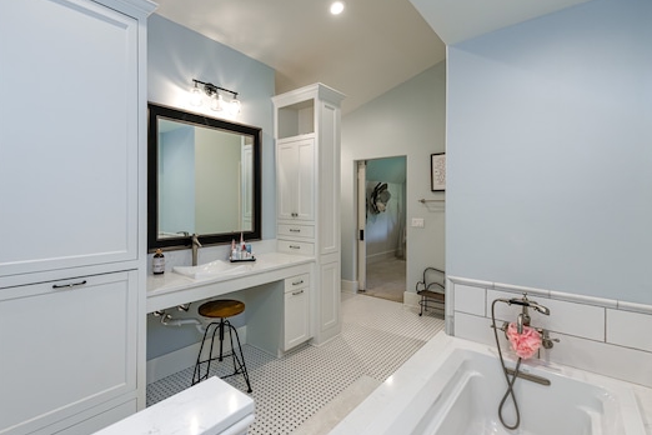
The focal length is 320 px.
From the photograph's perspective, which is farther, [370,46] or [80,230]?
[370,46]

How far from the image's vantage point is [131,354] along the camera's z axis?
63.5 inches

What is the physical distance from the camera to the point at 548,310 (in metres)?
1.74

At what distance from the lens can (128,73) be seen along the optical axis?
1.56 metres

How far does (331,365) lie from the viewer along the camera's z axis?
2677 millimetres

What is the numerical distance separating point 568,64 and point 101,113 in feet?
7.68

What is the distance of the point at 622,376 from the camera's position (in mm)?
1626

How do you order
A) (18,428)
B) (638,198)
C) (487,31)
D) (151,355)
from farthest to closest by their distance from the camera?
(151,355)
(487,31)
(638,198)
(18,428)

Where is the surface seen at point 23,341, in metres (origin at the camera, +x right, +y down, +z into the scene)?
(-1.28, 0.52, 1.28)

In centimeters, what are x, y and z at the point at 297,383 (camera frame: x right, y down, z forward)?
(-22, 122, 240)

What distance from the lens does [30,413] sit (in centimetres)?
131

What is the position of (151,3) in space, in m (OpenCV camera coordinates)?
(-0.91, -1.11, 1.57)

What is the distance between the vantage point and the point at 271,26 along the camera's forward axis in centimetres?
264

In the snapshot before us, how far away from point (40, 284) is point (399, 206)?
7201mm

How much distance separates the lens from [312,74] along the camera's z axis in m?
3.45

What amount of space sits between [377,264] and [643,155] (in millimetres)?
5633

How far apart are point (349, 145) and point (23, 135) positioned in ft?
12.8

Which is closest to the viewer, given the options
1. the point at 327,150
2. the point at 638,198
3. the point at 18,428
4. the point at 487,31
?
the point at 18,428

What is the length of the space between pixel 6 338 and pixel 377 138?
163 inches

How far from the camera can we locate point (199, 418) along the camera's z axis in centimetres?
58

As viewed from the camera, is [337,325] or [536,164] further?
[337,325]

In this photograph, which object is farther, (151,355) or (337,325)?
(337,325)

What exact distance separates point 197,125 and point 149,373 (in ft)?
6.31
